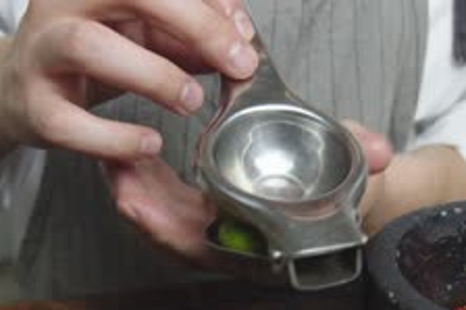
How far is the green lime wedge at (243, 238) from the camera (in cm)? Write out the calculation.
Endpoints: (216, 229), (264, 245)
Real span ≈ 2.6 cm
Span in the image = √((264 - 216)² + (245 - 229)²) = 51 px
Focal length ≈ 860 px
Depth = focal length × real span / span in the image = 860 × 2.6 / 51 = 43.8 cm
